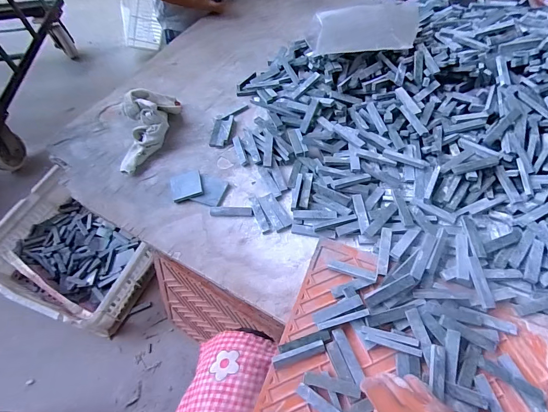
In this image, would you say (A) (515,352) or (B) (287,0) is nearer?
(A) (515,352)

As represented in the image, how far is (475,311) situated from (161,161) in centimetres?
49.7

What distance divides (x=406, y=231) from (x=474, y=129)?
21.9cm

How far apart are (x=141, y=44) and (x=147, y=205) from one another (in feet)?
3.46

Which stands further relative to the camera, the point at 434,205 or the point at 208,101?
the point at 208,101

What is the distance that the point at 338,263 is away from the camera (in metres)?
0.44

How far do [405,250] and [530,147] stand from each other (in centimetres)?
25.6

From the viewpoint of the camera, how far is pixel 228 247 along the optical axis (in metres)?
0.47

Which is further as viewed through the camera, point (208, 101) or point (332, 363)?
point (208, 101)

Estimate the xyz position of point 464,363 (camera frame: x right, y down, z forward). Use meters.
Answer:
(0.215, 0.178, 0.366)

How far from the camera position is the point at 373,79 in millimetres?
569

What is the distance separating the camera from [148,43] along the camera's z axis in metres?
1.28

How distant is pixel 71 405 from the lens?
719mm

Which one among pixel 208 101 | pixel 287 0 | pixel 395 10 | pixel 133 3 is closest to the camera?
pixel 395 10

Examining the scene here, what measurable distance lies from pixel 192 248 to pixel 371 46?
0.45 m

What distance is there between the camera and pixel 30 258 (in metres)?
0.78

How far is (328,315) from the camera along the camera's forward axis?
40.1 cm

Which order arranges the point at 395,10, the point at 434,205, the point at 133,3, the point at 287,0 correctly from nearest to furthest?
the point at 434,205
the point at 395,10
the point at 287,0
the point at 133,3

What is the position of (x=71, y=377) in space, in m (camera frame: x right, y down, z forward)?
(-0.462, 0.390, 0.740)

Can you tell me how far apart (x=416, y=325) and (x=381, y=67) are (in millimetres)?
436

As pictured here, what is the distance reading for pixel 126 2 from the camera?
3.969 ft

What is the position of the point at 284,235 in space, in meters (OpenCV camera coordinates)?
(0.015, 0.043, 0.476)

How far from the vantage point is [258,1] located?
786mm
